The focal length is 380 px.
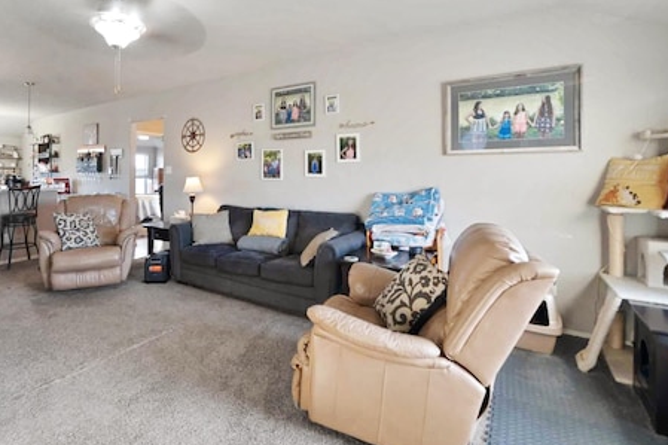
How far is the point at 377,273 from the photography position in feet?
8.10

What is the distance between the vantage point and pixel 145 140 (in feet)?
31.2

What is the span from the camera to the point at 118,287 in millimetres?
3720

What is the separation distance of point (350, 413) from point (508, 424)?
0.85m

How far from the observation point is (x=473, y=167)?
338cm

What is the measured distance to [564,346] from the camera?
9.86 ft

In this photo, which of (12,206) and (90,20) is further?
(12,206)

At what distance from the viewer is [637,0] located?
2.68m

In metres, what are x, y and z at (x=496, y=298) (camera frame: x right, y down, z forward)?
(0.55, 0.26, 1.43)

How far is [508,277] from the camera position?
141 cm

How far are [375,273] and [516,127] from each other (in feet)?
5.72

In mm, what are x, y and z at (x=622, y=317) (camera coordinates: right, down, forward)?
(1828, 609, 2793)

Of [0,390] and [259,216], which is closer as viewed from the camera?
[0,390]

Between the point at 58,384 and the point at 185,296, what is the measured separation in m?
1.62

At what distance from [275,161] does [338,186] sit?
33.7 inches

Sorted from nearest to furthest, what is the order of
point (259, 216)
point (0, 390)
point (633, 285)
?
point (0, 390) → point (633, 285) → point (259, 216)

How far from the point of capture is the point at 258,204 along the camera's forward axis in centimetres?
449

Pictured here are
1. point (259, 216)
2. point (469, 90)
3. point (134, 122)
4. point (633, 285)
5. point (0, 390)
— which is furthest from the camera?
point (134, 122)

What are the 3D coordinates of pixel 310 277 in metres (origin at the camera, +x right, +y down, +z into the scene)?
(-0.22, 0.45, 3.15)

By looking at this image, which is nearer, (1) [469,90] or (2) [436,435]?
(2) [436,435]

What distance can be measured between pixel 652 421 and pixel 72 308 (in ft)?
12.9

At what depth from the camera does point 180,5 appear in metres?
2.68

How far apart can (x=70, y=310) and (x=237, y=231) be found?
5.87ft
